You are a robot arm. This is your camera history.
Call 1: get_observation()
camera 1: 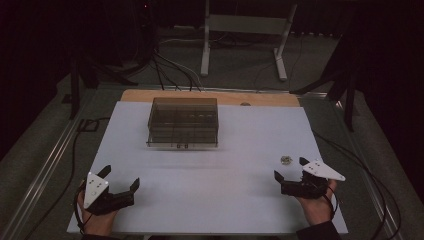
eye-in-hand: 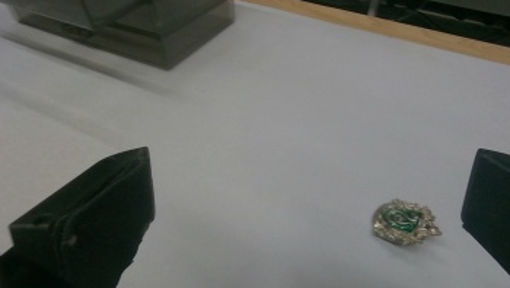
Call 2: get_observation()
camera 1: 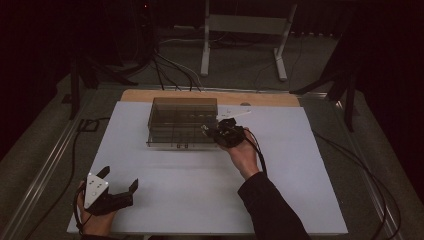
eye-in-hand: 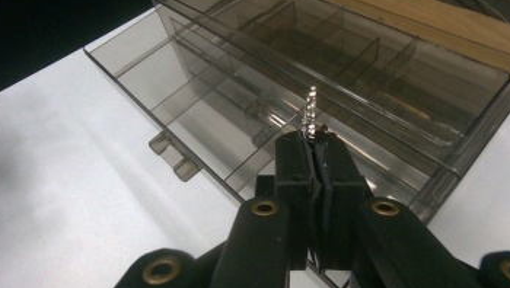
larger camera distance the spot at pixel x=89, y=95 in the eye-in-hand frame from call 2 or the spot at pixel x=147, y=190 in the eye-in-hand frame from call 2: the spot at pixel x=89, y=95 in the eye-in-hand frame from call 2
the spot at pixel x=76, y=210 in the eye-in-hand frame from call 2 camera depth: 10.6 inches
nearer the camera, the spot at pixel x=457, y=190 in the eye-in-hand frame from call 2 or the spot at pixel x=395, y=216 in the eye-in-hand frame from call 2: the spot at pixel x=395, y=216 in the eye-in-hand frame from call 2
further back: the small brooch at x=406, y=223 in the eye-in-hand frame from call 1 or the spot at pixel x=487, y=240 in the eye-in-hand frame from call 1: the small brooch at x=406, y=223 in the eye-in-hand frame from call 1
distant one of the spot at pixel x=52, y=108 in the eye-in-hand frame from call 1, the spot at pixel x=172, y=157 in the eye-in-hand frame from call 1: the spot at pixel x=52, y=108 in the eye-in-hand frame from call 1
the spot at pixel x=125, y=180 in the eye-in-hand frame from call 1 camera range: 2.9 inches
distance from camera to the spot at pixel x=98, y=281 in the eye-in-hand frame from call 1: 2.6 inches
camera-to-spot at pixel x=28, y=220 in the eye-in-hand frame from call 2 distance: 10.8 inches
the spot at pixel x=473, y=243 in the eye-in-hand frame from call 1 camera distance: 7.6 inches
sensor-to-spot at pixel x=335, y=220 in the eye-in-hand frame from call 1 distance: 8.1 inches
